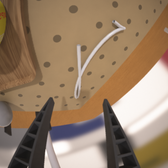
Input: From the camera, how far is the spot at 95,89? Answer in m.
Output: About 0.263 m.
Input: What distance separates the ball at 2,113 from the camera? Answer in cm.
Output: It's 10.5 cm away.
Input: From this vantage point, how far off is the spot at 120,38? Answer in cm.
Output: Estimated at 13.9 cm.
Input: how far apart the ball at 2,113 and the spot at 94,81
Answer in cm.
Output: That's roughly 25.4 cm.
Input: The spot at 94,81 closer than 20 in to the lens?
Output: Yep.
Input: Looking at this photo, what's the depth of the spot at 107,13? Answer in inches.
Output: It's roughly 3.6 in from the lens.
